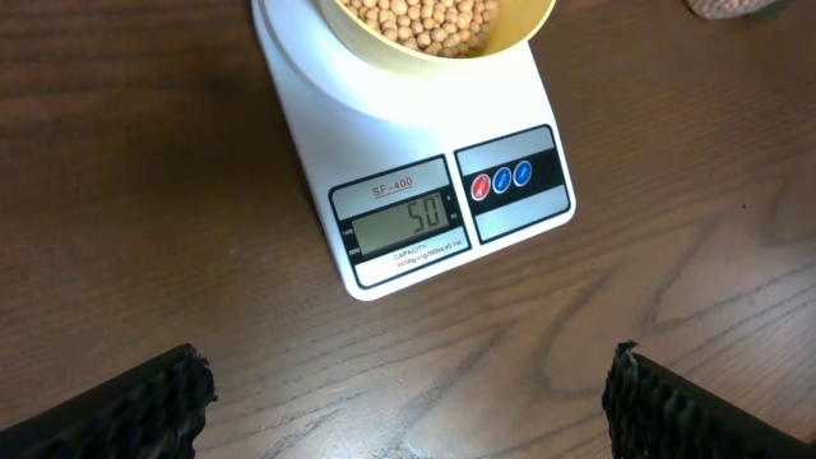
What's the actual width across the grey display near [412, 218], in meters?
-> 0.018 m
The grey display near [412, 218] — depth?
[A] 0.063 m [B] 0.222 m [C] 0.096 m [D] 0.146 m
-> [B]
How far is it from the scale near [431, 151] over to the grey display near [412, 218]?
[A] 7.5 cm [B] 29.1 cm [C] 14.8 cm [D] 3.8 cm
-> [D]
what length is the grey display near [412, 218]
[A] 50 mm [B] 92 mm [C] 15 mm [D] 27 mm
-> [A]
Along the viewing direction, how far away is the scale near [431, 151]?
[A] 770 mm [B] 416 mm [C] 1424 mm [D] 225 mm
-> [D]
